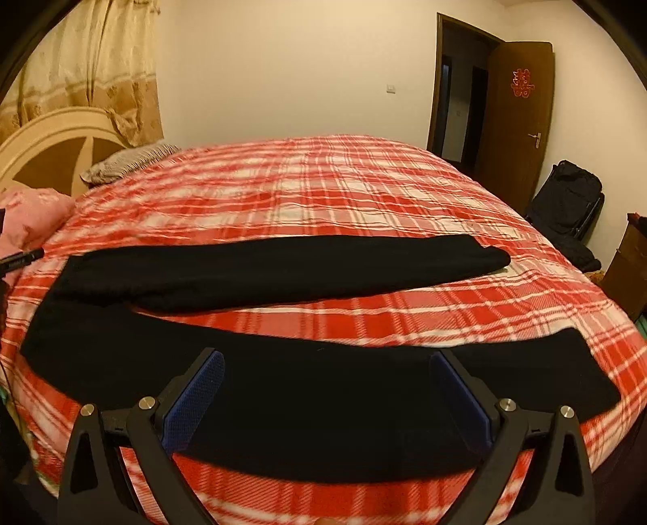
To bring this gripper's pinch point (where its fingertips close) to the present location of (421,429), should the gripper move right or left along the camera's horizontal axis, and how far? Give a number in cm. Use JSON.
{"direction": "right", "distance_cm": 7.1}

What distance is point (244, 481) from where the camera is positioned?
0.449 ft

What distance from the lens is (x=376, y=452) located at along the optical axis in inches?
5.74

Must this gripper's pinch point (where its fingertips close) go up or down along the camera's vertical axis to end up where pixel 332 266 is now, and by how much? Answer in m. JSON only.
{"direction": "up", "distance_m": 0.051}

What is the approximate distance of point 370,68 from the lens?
164.0 centimetres

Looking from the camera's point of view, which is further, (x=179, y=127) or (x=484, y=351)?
(x=179, y=127)

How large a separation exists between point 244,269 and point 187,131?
91.66 inches

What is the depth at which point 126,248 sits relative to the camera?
1.185 feet

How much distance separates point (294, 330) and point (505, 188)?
2742 millimetres

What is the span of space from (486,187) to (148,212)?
302.5 cm

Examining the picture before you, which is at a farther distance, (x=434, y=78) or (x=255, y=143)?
(x=434, y=78)

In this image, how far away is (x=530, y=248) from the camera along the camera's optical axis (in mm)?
391

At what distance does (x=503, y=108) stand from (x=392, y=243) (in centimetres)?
275.6

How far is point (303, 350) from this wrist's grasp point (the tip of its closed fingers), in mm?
102

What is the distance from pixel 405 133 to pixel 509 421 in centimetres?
258.1

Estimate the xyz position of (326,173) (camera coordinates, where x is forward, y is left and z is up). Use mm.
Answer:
(683, -1, 306)

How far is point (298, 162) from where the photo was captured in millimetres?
807

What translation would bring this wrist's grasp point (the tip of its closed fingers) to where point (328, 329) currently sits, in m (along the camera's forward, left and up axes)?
(0.122, -0.002, -0.017)

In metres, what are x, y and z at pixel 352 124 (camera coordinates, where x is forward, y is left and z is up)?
(1.989, -0.246, 1.429)

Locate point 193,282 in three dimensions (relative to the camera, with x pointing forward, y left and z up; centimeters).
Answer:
(28.4, 16.9, -0.7)

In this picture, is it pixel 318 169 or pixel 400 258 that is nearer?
pixel 400 258

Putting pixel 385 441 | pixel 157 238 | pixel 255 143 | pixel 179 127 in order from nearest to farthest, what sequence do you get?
pixel 385 441, pixel 157 238, pixel 255 143, pixel 179 127

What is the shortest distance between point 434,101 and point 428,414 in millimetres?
2676

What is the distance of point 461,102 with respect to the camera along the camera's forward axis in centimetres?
290.6

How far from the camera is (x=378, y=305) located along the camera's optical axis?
0.28m

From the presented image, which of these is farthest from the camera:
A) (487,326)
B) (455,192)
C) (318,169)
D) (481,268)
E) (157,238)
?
(318,169)

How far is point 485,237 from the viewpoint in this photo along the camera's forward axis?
0.42 meters
